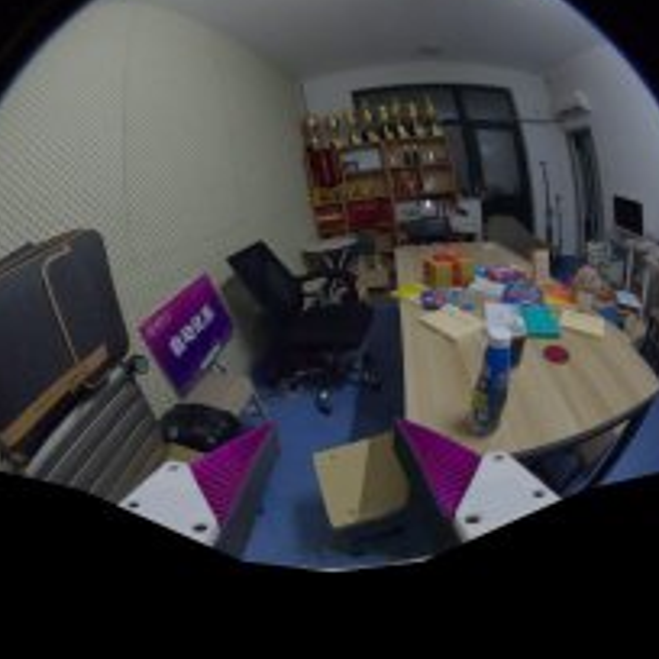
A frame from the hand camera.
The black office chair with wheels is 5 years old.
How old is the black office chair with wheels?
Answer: 5 years
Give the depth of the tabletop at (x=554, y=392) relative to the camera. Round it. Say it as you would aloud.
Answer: Fifty centimetres.
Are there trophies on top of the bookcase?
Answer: Yes, several gold ones.
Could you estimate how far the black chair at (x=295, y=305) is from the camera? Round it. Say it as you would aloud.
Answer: One hundred eighty-four centimetres.
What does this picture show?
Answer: A wide-angle view of a room with a cluttered wooden table, chairs, a purple sign and a bookcase topped with gold trophies, with two gripper fingers in the foreground.
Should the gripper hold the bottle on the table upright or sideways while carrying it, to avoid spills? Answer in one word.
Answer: Upright
